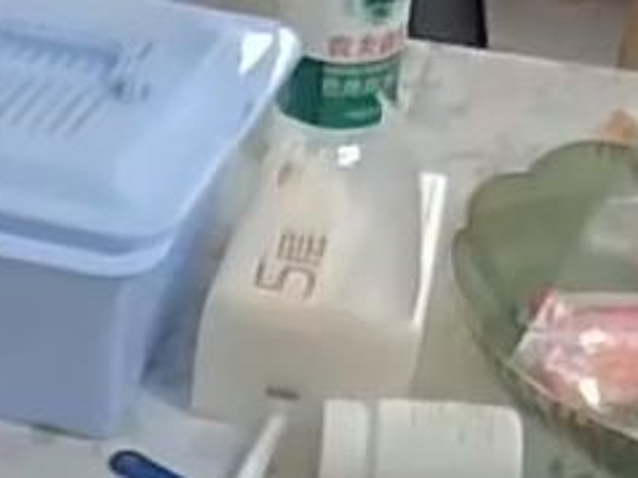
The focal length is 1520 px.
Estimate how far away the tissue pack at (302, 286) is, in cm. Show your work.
Edges: (316, 128), (316, 403)
Actual span ≈ 12.1 cm
Apparent span = 403 - 128 = 275 px
Distance from the camera = focal length × actual span / apparent span = 1520 × 12.1 / 275 = 66.9 cm
